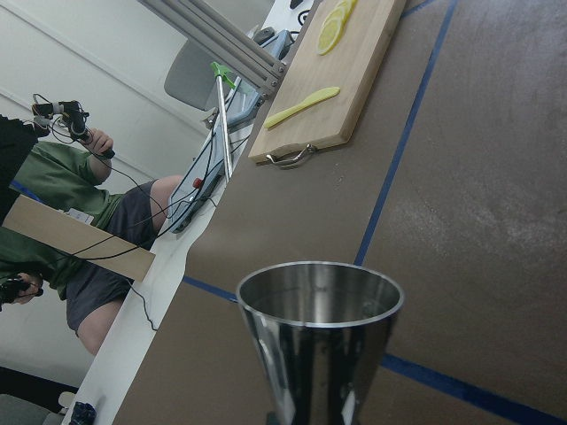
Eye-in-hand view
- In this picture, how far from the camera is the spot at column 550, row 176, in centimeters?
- 26.2 centimeters
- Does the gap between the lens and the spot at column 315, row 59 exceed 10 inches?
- Yes
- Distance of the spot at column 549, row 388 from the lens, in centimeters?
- 20.8 centimeters
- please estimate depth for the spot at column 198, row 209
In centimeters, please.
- 113.6 centimeters
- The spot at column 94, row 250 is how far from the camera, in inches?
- 46.4 inches
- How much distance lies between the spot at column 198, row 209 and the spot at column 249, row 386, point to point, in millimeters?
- 778 millimeters
